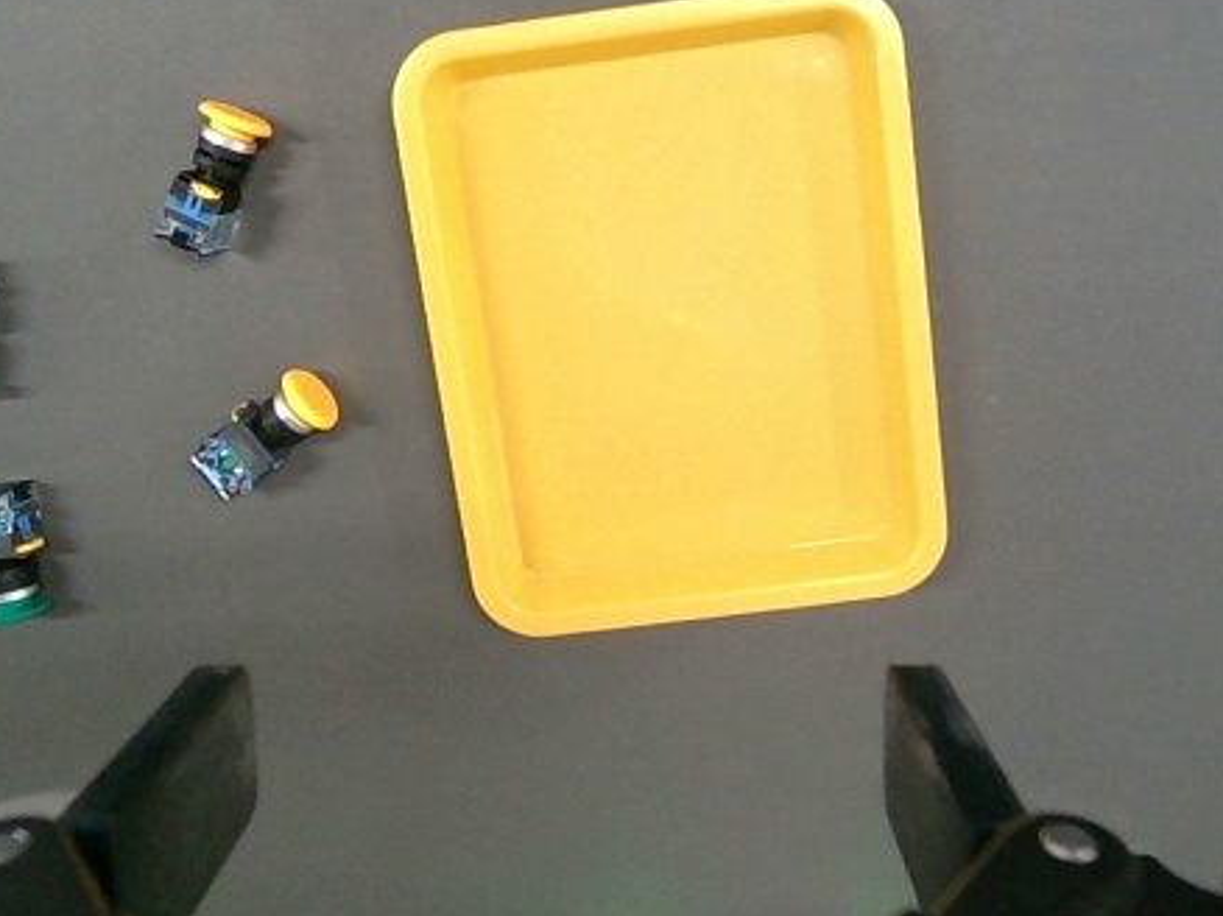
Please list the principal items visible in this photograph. The photograph shows a tray, several push-button switches and the two fingers of a gripper on or above a grey surface.
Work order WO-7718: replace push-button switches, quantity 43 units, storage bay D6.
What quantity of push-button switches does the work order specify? 43 units
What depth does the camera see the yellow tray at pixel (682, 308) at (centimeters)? It's 60.0 cm away.
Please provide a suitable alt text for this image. A wrist-camera view of a grey surface bearing a rectangular tray, with push-button switches to its left and gripper fingers in the foreground.
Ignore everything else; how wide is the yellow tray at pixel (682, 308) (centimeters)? Close to 26.7 cm.
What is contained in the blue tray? The tray is yellow rather than blue, and it is empty.
